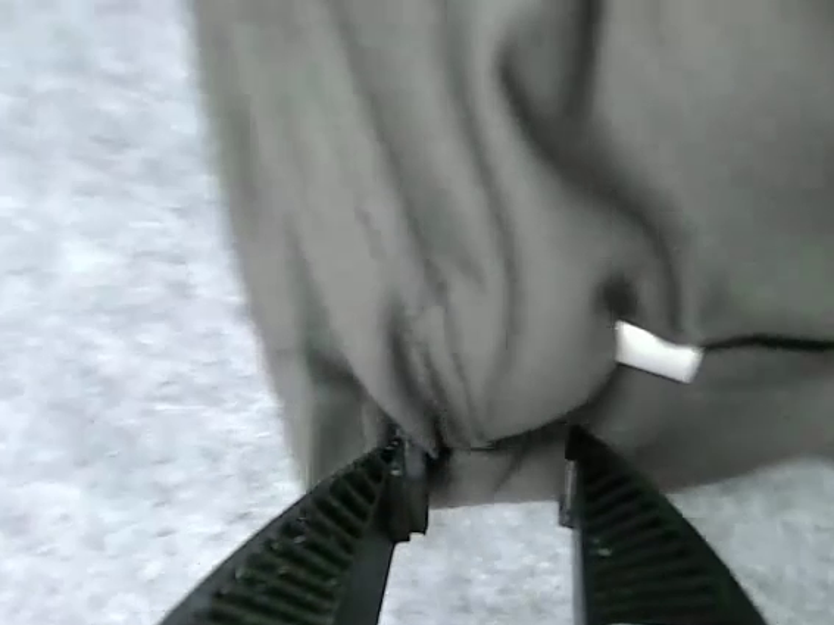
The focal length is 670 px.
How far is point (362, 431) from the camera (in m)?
0.13
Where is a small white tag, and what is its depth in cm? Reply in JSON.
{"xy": [642, 352], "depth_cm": 11.8}
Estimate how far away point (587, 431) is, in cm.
12.4
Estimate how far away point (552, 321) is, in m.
0.11
